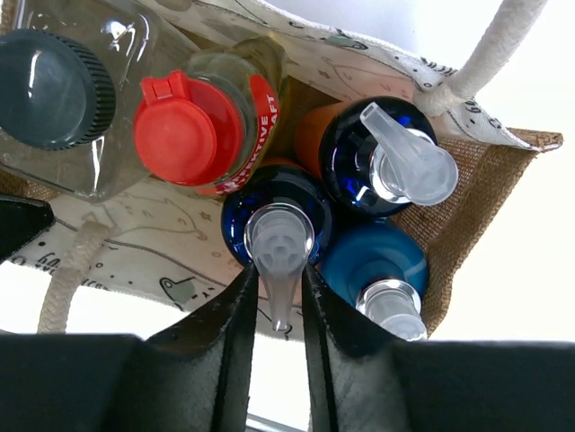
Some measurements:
Say whether the arm needs to shift left or right to align with the dark blue cap at (57, 87). Reply in plain English. To center on the dark blue cap at (57, 87), the arm must translate left.
Camera distance of the dark blue cap at (57, 87)? A rough figure will do. Reply in plain English. The dark blue cap at (57, 87) lies at roughly 10 cm from the camera.
How far away is the bag at (164, 254) from the hand's fingertips? A rough figure will do. Reply in plain English. The straight-line distance between the gripper tips and the bag at (164, 254) is 7 cm.
How far must I translate sideways so my jaws align with the red cap at (189, 130)? A rough figure will do. Reply in plain English. I need to move sideways to line up with the red cap at (189, 130), and the move is 2 cm left.
